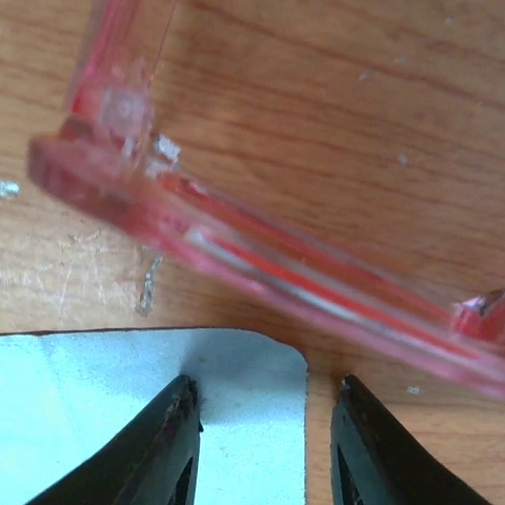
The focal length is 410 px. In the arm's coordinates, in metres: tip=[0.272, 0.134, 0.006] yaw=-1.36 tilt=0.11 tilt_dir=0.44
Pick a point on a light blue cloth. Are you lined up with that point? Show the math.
Light blue cloth: pixel (21, 407)
Spot straight below the gripper: (266, 390)
Gap right in the picture ≈ -0.059 m
Gap up in the picture ≈ -0.005 m
Picture right, in the arm's axes = (cos(yaw), sin(yaw)) = (cos(-1.36), sin(-1.36)) = (0.209, -0.978)
Picture up, in the arm's axes = (-sin(yaw), cos(yaw)) = (0.978, 0.209)
Move = gap right · picture right + gap up · picture up = -0.059 · (0.209, -0.978) + (-0.005) · (0.978, 0.209) = (-0.017, 0.057) m
Goal = tip + move = (0.272, 0.134) + (-0.017, 0.057) = (0.255, 0.191) m
Length of the move = √((-0.017)² + 0.057²) = 0.059 m
Lined up (within 0.02 m)? 0.059 ≥ 0.02, so no
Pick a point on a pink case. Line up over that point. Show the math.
Pink case: pixel (100, 165)
Spot straight below the gripper: (266, 390)
Gap right in the picture ≈ -0.029 m
Gap up in the picture ≈ 0.053 m
Picture right, in the arm's axes = (cos(yaw), sin(yaw)) = (cos(-1.36), sin(-1.36)) = (0.209, -0.978)
Picture up, in the arm's axes = (-sin(yaw), cos(yaw)) = (0.978, 0.209)
Move = gap right · picture right + gap up · picture up = -0.029 · (0.209, -0.978) + 0.053 · (0.978, 0.209) = (0.046, 0.039) m
Goal = tip + move = (0.272, 0.134) + (0.046, 0.039) = (0.318, 0.173) m
Length of the move = √(0.046² + 0.039²) = 0.060 m
Lined up before moving (within 0.02 m)? 0.060 ≥ 0.02, so no
